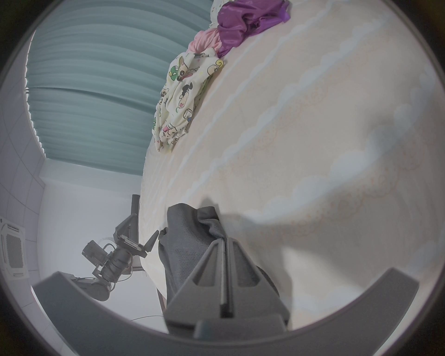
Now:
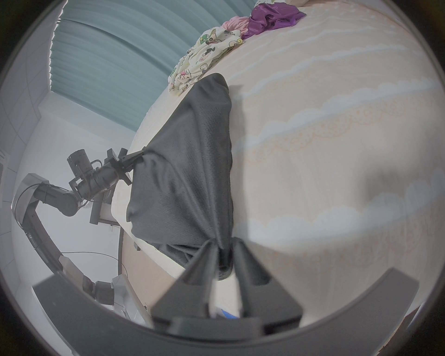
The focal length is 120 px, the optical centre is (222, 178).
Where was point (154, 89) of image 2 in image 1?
[145, 131]
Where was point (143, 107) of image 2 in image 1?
[140, 151]
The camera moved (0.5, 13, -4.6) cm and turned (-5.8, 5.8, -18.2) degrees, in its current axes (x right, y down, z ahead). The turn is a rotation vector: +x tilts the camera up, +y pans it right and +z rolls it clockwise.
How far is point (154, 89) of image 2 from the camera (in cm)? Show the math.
In image 1: (145, 131)
Lens distortion: too large to triangulate
Depth by eye ~ 138.6 cm
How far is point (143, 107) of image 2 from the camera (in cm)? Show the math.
In image 1: (140, 151)
Lens distortion: too large to triangulate
Depth by eye ~ 168.9 cm
